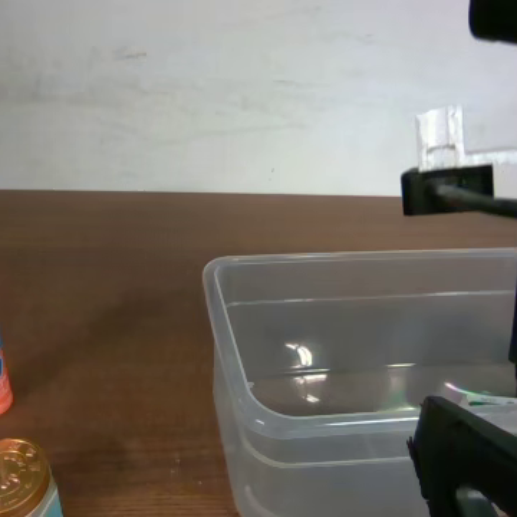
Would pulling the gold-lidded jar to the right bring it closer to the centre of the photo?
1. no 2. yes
2

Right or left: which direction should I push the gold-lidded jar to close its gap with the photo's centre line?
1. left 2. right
2

